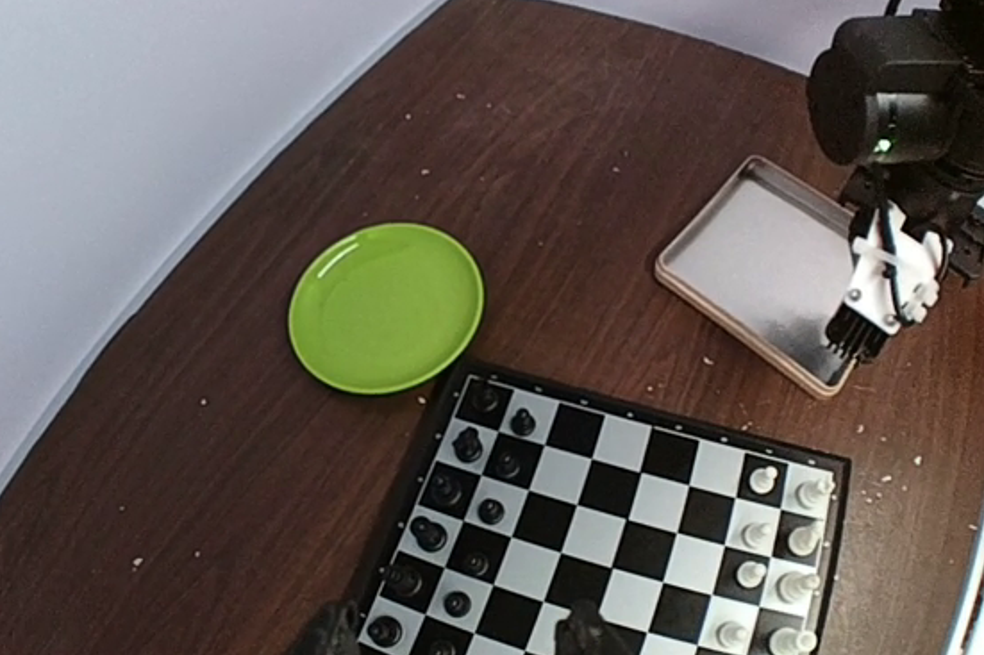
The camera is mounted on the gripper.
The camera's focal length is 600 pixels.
The estimated width of the green plate at (388,306) is 15.1 centimeters.
The Euclidean distance from the green plate at (388,306) to the board at (631,502) measures 23.1 centimeters.
Of the two, the green plate at (388,306) and the board at (631,502), the farther is the green plate.
The small white plastic chessman at (788,641) is at a depth of 27.6 centimeters.
